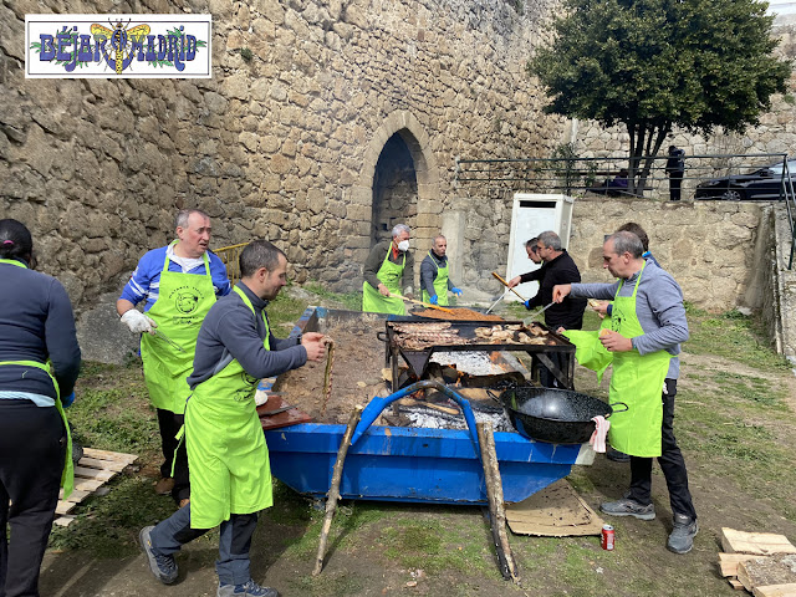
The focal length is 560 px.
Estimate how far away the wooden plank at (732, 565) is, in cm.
322.5
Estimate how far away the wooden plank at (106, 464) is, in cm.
398.2
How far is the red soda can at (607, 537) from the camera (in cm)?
346.9
